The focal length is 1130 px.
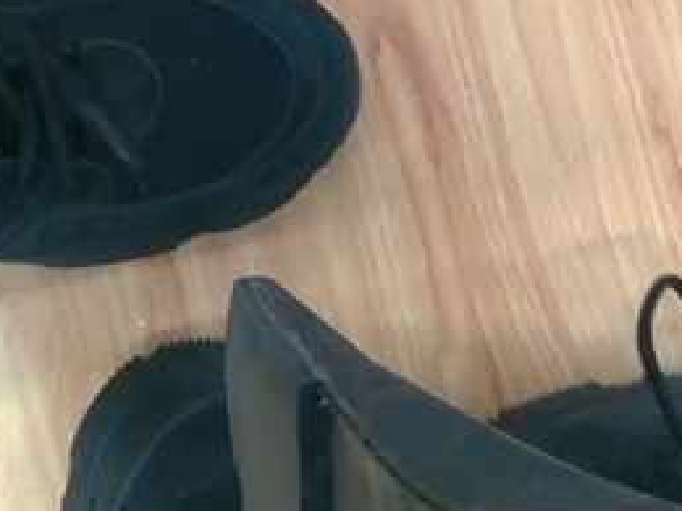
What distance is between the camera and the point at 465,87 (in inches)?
15.27

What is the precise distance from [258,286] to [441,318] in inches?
9.97

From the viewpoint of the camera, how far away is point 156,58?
11.71 inches

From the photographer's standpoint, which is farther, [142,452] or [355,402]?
[142,452]

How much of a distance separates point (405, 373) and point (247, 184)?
105 millimetres

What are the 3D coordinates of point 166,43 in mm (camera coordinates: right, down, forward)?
(-47, -57, 300)

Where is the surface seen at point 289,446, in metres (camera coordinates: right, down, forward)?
(-0.005, 0.017, 0.103)

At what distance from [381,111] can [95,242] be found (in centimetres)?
11.6

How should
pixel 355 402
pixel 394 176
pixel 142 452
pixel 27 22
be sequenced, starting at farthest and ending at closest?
pixel 394 176 > pixel 142 452 > pixel 27 22 > pixel 355 402

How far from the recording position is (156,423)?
32.0 cm

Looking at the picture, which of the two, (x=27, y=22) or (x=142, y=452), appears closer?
(x=27, y=22)

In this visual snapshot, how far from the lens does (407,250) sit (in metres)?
0.388

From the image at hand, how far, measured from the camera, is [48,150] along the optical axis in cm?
28.2

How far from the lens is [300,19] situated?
0.316 m

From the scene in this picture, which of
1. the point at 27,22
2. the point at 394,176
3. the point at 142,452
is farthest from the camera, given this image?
the point at 394,176

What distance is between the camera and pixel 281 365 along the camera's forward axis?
109 mm

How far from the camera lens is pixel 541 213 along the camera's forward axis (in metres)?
0.397

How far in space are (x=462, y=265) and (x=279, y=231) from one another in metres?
0.062

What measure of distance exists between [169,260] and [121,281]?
0.056ft

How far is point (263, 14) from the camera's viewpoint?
0.313 metres

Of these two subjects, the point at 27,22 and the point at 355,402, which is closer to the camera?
the point at 355,402

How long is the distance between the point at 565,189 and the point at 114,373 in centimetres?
16.1

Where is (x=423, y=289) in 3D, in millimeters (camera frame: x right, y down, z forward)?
(25, 11, 390)
